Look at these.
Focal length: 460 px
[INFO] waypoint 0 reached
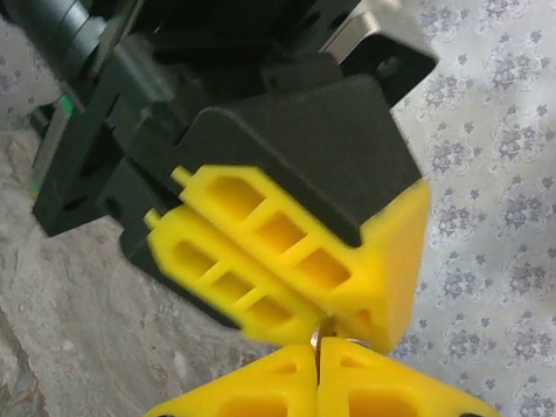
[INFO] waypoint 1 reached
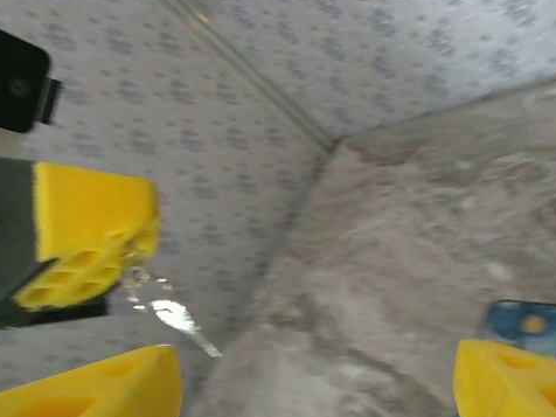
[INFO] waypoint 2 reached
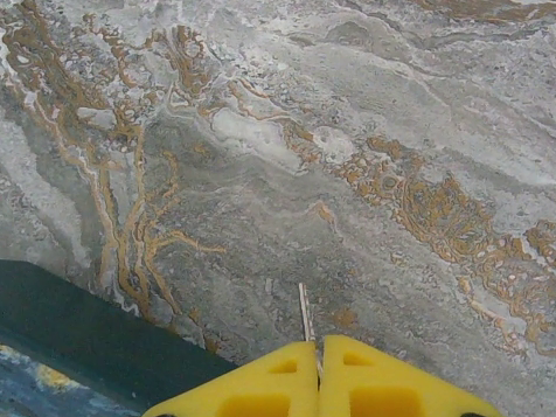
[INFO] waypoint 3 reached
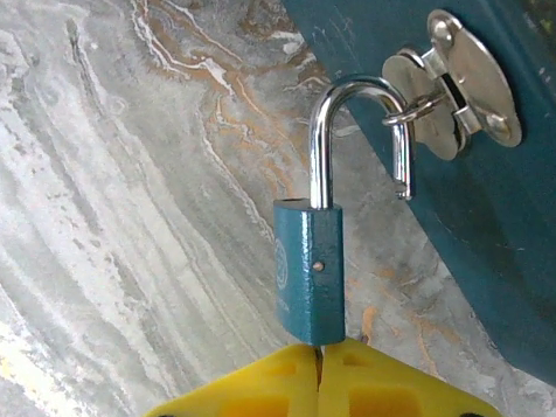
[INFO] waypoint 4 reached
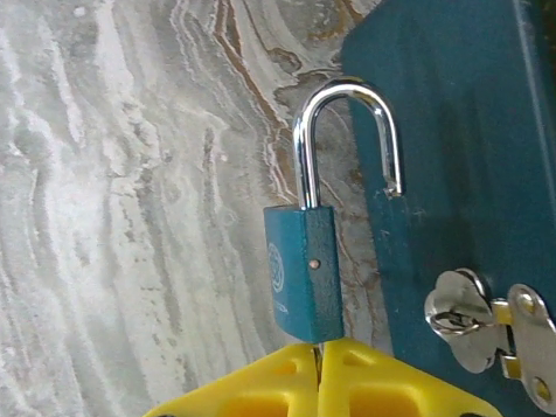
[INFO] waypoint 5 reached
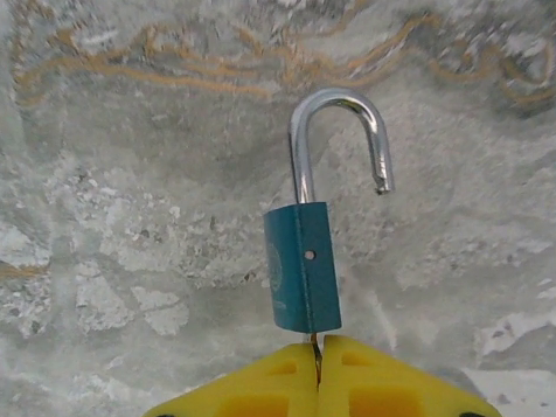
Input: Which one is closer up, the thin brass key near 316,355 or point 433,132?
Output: The thin brass key near 316,355.
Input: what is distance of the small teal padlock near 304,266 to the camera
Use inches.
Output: Around 3.5 inches.
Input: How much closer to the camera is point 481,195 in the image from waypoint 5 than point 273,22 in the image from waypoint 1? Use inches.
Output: 24.4 inches.
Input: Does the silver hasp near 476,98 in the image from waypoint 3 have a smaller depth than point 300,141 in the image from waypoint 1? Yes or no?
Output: Yes.
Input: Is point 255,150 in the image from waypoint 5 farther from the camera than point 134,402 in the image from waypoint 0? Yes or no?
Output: No.
